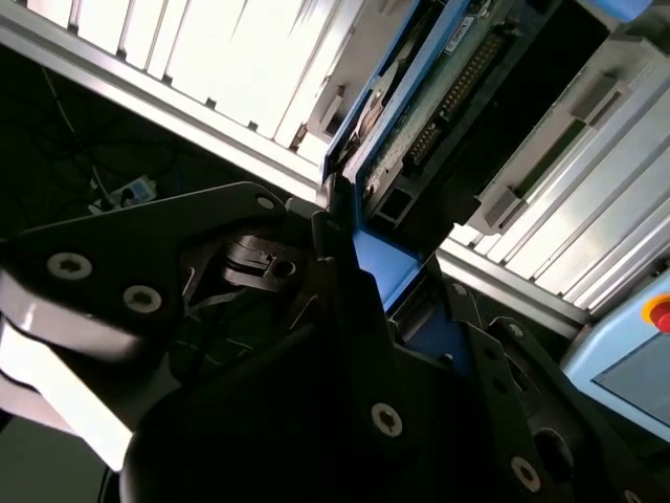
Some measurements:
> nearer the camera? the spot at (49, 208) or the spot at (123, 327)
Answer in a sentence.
Of the spot at (123, 327) and the spot at (49, 208), the one nearer the lens is the spot at (123, 327).
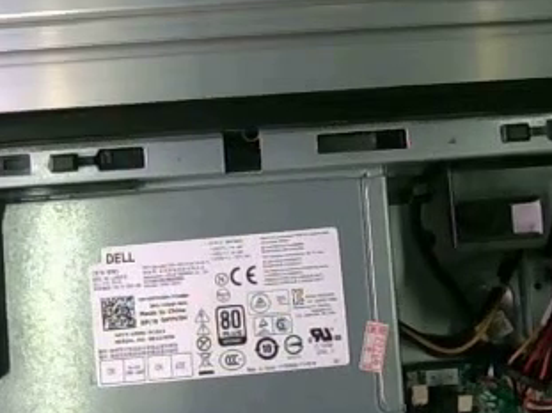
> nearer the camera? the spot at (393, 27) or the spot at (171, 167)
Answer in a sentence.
Of the spot at (171, 167) and the spot at (393, 27), the one nearer the lens is the spot at (171, 167).
